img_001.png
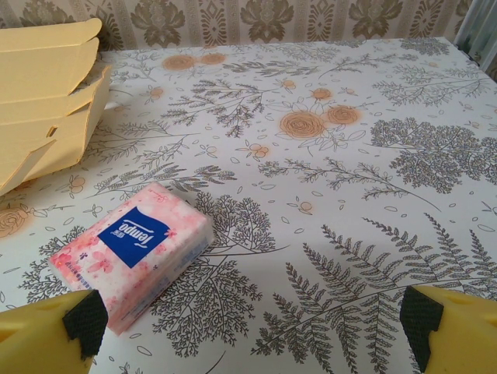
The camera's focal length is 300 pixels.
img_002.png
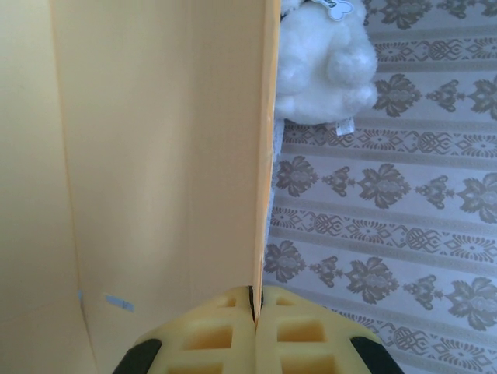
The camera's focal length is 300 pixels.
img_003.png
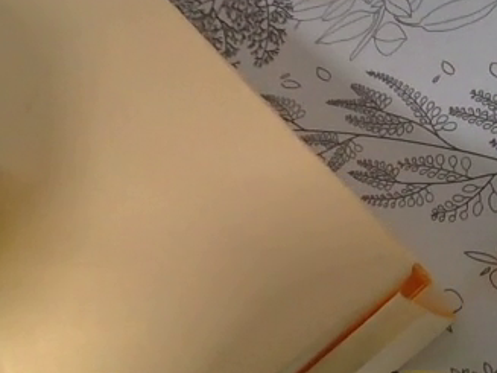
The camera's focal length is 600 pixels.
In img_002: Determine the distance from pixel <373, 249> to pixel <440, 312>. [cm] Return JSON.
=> {"answer_cm": 11.7}
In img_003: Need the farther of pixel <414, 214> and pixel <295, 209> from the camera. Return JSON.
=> {"answer": "pixel <414, 214>"}
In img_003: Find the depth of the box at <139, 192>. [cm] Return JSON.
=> {"answer_cm": 12.8}
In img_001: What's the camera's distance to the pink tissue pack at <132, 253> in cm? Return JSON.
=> {"answer_cm": 16.1}
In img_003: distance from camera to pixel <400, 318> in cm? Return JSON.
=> {"answer_cm": 11.1}
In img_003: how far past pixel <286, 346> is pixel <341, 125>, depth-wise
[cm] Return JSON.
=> {"answer_cm": 5.6}
